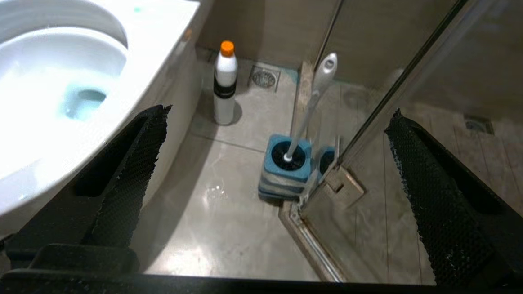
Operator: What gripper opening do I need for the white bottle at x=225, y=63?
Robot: I'd estimate 5.8 cm.
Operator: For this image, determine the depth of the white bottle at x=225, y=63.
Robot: It's about 70.2 cm away.
